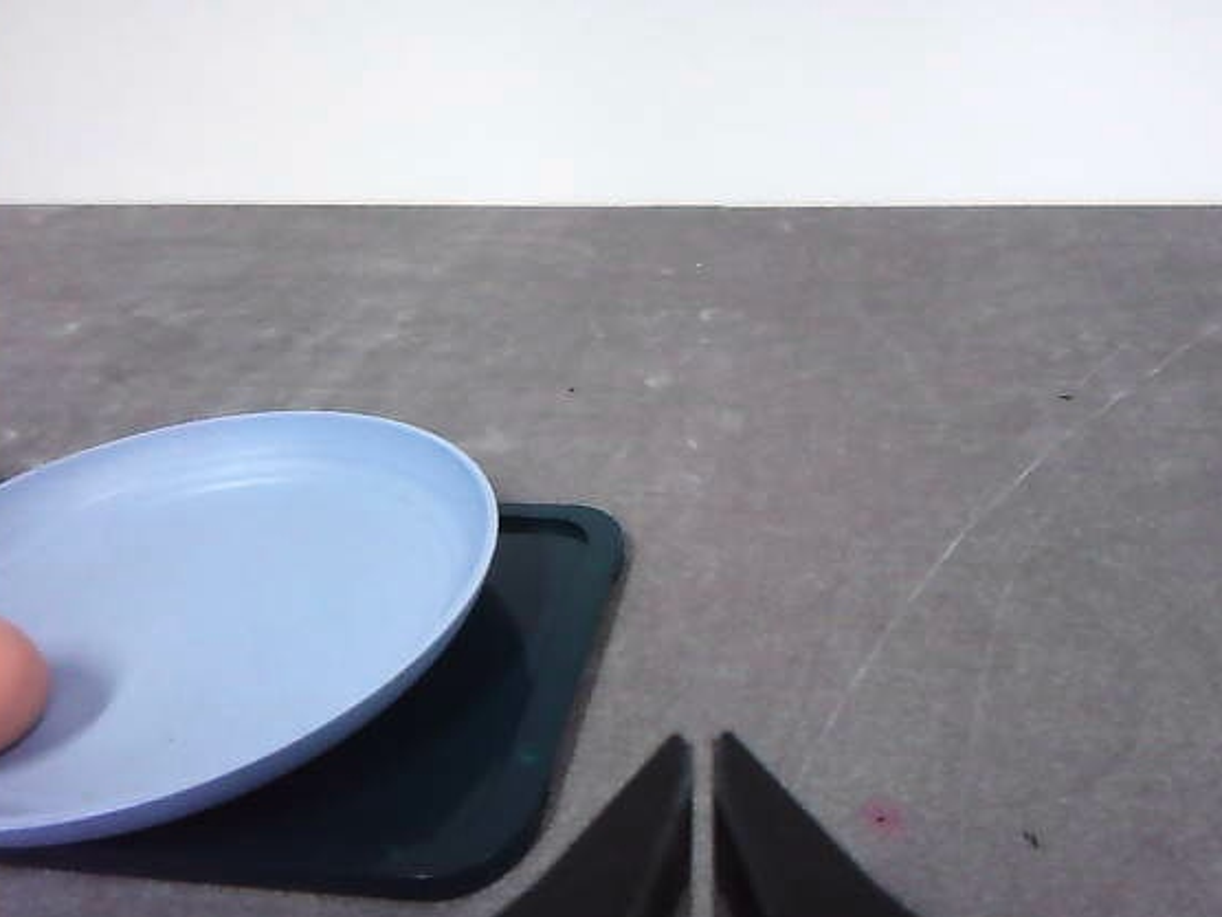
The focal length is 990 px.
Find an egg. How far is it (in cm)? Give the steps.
Location: (12, 671)
Opposite edges: (13, 625), (13, 744)
Size in the image = 744 - 625 = 119 px
True size ≈ 3.2 cm
Depth = focal length × true size / size in the image = 990 × 3.2 / 119 = 26.6 cm
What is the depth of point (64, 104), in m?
0.70
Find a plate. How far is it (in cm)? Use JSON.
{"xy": [227, 583], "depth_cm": 33.0}
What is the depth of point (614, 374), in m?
0.48
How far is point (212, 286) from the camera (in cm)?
58.8
